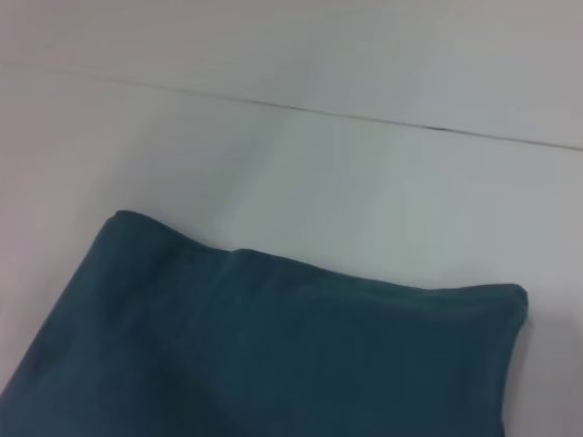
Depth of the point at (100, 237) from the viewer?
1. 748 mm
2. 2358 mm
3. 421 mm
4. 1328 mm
3
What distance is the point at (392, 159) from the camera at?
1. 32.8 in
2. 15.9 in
2
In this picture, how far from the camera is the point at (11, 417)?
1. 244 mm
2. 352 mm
2
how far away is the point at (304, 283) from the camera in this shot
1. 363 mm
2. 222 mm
1
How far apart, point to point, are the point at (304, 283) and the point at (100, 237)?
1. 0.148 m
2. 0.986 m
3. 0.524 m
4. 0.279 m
1
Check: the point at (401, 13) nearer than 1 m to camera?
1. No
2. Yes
2
